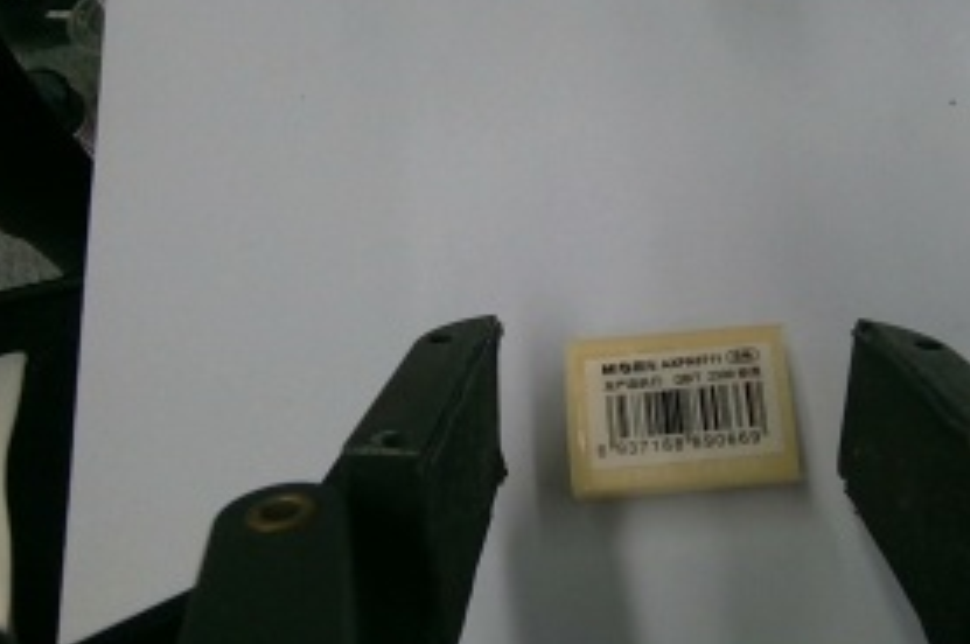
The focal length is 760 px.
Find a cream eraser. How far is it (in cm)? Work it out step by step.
Location: (677, 397)
Opposite edges: (570, 421), (790, 403)
Size in the image = sqrt((790 - 570)^2 + (421 - 403)^2) = 221 px
True size: about 3.1 cm
Depth = focal length * true size / size in the image = 760 * 3.1 / 221 = 10.7 cm
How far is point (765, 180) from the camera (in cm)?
13.4
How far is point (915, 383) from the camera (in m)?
0.080
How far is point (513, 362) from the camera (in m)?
0.128
